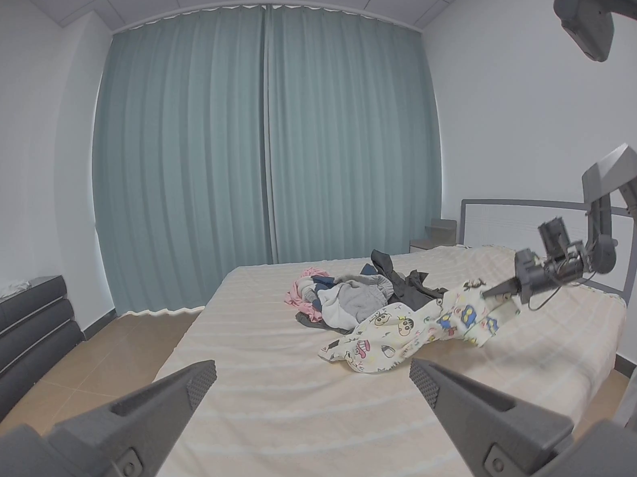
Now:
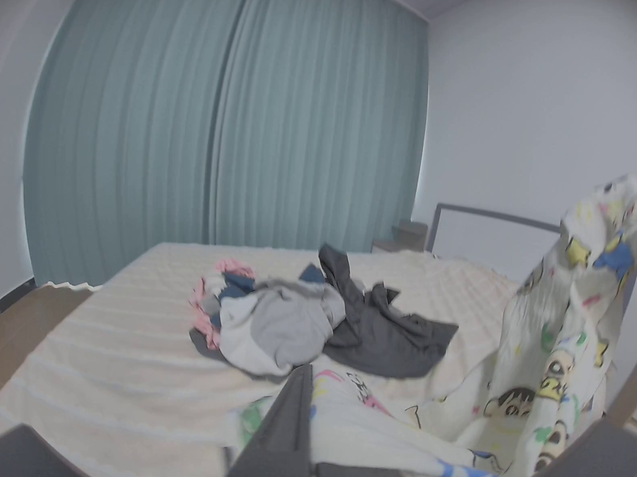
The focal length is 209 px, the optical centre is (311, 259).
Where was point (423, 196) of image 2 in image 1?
[448, 195]
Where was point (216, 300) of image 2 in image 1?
[313, 292]
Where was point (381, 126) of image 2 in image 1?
[400, 140]
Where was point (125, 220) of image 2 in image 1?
[200, 252]
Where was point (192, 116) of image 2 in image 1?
[244, 162]
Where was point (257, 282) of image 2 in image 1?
[336, 278]
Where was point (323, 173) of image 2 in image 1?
[358, 191]
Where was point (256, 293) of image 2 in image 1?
[337, 285]
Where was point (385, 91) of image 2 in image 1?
[397, 108]
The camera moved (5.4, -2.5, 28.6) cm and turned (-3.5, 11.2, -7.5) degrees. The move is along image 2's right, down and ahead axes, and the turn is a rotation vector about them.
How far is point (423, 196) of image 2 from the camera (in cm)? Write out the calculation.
In image 1: (448, 195)
Lens distortion: too large to triangulate
Depth ≈ 172.1 cm
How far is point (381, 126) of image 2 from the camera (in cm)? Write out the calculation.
In image 1: (400, 140)
Lens distortion: too large to triangulate
Depth ≈ 148.5 cm
